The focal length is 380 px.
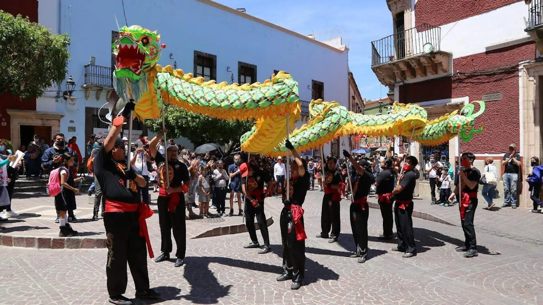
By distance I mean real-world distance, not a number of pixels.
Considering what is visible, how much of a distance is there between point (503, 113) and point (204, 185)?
965cm

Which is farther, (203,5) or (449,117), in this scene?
(203,5)

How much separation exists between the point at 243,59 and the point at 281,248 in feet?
68.7

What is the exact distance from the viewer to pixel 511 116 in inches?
466

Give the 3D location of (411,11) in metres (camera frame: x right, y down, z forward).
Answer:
(5.54, -5.55, 15.02)

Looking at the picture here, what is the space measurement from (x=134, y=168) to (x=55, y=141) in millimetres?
2402

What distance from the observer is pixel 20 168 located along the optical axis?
599 inches

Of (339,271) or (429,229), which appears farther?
(429,229)

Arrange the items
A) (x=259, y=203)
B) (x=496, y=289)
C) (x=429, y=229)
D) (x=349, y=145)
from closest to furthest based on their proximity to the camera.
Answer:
(x=496, y=289), (x=259, y=203), (x=429, y=229), (x=349, y=145)

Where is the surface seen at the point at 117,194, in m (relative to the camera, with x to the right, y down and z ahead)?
(-1.59, 0.43, 3.93)

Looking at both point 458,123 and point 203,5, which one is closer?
point 458,123

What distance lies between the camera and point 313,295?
4391mm

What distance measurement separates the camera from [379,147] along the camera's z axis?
31.6 meters

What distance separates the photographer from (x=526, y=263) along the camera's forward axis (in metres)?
5.77

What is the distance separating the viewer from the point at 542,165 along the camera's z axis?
11.1 meters

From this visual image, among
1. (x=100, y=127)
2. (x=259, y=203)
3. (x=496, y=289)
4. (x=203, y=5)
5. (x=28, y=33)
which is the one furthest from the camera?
(x=203, y=5)

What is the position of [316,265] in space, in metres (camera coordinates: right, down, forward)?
(0.67, 1.67, 5.61)

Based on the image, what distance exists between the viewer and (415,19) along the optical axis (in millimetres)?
14875

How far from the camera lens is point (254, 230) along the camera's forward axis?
21.5 feet

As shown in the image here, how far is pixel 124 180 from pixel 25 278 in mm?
2076

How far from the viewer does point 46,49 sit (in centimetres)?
1227

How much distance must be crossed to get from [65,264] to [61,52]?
31.7 ft

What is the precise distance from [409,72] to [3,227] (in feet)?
44.7
